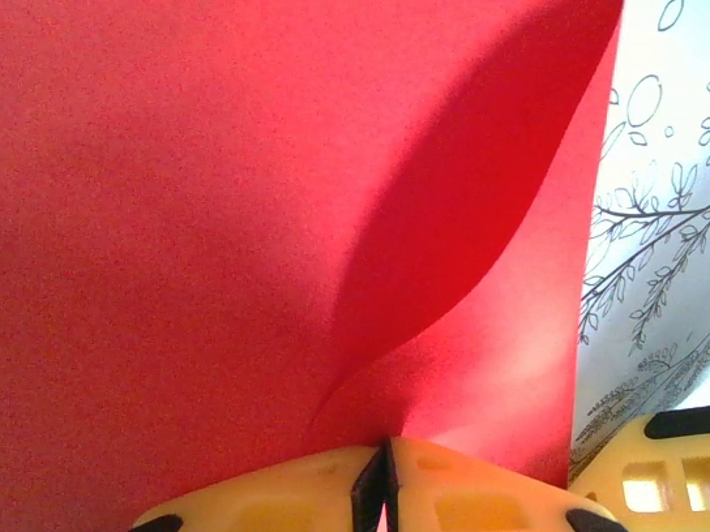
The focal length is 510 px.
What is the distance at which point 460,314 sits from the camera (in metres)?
0.086

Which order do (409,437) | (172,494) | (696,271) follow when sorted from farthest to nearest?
(696,271) → (409,437) → (172,494)

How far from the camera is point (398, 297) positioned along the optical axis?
77 mm

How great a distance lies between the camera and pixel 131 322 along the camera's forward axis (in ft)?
0.191

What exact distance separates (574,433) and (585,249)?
5.6cm

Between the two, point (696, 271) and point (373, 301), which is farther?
point (696, 271)

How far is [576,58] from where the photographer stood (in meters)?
0.076

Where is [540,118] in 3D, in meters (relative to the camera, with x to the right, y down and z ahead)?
(0.028, -0.023, 0.077)

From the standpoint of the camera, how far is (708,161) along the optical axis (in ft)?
0.349

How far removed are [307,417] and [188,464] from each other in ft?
0.058

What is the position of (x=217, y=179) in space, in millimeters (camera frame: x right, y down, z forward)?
(-15, -10, 57)

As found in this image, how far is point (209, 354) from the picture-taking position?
65 mm

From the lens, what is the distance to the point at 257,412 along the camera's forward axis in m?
0.072

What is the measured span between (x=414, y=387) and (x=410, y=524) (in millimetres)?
29

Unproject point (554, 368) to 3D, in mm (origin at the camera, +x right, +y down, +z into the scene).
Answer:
(41, 21, 104)

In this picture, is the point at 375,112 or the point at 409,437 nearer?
the point at 375,112

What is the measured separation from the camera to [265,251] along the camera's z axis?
2.49 inches

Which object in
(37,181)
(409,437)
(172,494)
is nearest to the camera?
(37,181)

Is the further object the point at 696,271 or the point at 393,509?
the point at 696,271

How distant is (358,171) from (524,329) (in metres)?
0.049

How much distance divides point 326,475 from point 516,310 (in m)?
0.044

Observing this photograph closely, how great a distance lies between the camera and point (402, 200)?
7.1 centimetres

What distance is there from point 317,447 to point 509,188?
51mm
